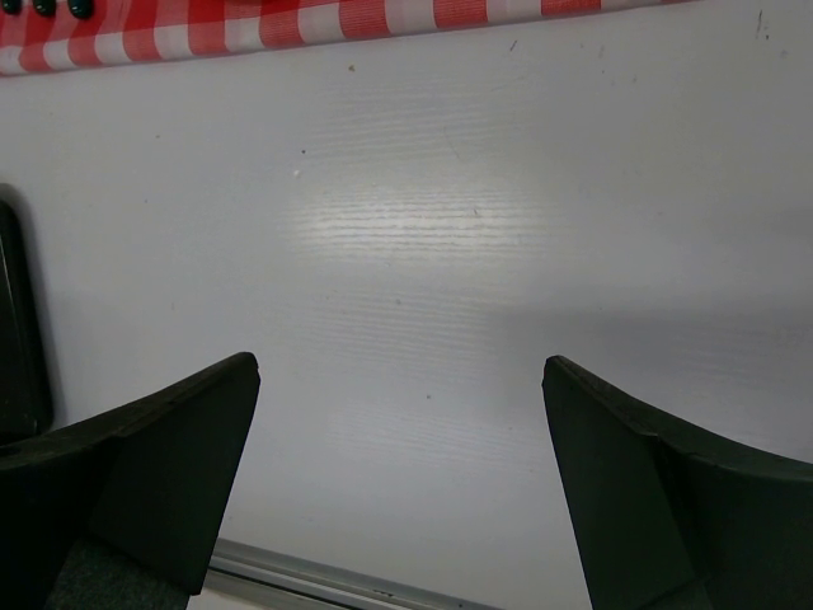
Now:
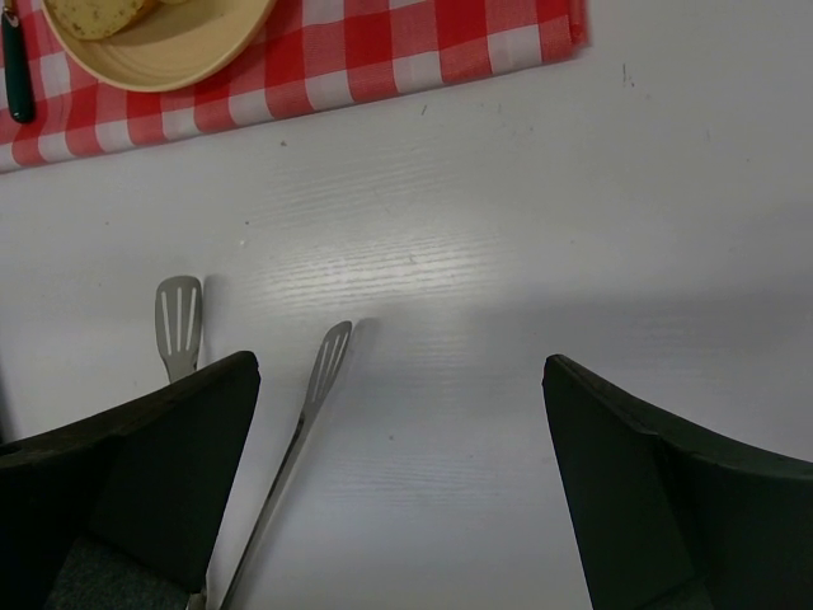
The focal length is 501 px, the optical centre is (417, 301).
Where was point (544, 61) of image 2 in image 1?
[664, 1]
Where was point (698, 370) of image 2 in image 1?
[780, 375]
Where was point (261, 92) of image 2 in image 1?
[334, 6]
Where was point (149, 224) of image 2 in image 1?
[201, 142]
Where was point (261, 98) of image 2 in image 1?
[334, 14]
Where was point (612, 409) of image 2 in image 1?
on the gripper
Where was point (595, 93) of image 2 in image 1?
[718, 43]
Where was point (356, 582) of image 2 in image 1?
[374, 534]
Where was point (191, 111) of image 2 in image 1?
[256, 21]
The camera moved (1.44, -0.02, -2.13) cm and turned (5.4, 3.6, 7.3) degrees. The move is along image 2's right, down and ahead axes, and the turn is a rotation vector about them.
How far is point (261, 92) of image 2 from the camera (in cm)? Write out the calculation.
Match in image 1: (334, 6)
Lens distortion: small
Corrected for the turn = (334, 6) rotated by (-5.4, -3.6, -7.3) degrees = (273, 77)
Disparity in y = 77 - 92 = -15 px
Pixels from centre = 77 - 301 = -224 px
Depth = (focal length * move down - pixels from centre * move ahead) / disparity = (501 * (-0.02) - (-224) * (-2.13)) / (-15) = (-10.02 - 477.12) / (-15) = -487.14 / (-15) = 32.5 cm
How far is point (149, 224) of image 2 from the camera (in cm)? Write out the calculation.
Match in image 1: (201, 142)
Lens distortion: small
Corrected for the turn = (201, 142) rotated by (-5.4, -3.6, -7.3) degrees = (152, 219)
Disparity in y = 219 - 224 = -5 px, too small to triangulate
Depth ~ 36.5 cm
